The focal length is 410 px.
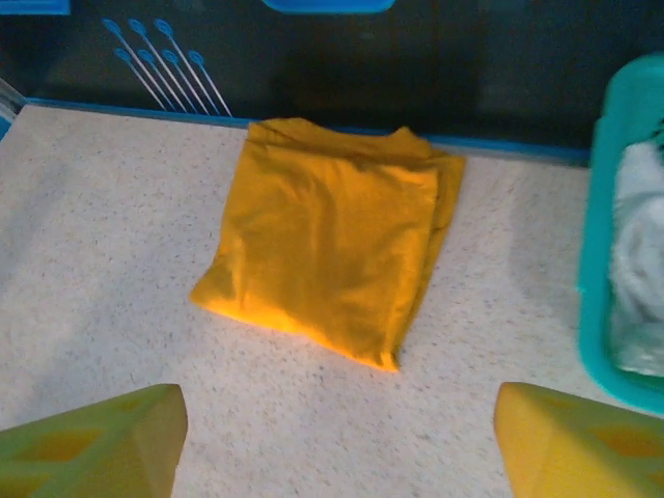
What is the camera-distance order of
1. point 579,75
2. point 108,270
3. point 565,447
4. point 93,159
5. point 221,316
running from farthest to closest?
point 93,159 → point 108,270 → point 221,316 → point 579,75 → point 565,447

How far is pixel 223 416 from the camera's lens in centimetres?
38.4

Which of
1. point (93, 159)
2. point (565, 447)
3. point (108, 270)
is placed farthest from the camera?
point (93, 159)

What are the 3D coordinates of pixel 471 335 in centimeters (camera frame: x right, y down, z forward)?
(12.3, 7.4, 36.2)

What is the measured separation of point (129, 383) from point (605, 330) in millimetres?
427

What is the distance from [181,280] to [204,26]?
0.269 metres

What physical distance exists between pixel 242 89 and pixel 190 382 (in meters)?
0.340

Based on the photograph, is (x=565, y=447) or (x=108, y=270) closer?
(x=565, y=447)

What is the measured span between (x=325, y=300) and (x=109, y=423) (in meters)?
0.305

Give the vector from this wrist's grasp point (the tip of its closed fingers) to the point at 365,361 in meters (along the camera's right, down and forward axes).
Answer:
(0.027, 0.061, 0.267)

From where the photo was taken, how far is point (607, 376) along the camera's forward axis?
0.773 ft

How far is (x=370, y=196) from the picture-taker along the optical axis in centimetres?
40.2

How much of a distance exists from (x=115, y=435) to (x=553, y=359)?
0.355m

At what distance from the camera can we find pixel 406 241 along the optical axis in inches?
14.74

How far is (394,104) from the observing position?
1.435ft

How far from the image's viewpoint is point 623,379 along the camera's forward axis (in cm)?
23.4

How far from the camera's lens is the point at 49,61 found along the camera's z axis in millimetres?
553

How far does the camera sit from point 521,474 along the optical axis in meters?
0.083

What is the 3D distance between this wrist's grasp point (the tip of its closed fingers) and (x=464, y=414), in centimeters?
28.7

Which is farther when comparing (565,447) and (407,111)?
(407,111)

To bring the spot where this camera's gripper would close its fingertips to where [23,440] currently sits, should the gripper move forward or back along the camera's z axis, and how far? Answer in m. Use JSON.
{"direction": "back", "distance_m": 0.026}

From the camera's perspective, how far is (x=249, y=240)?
1.356 feet

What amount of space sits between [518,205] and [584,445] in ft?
1.215

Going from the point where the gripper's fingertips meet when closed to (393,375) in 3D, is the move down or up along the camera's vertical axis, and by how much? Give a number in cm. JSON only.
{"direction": "down", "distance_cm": 7.5}

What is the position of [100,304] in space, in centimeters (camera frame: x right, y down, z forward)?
(-26.9, 5.9, 46.5)

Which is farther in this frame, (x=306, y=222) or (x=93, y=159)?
(x=93, y=159)

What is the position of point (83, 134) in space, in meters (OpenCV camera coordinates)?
(-0.364, -0.173, 0.585)
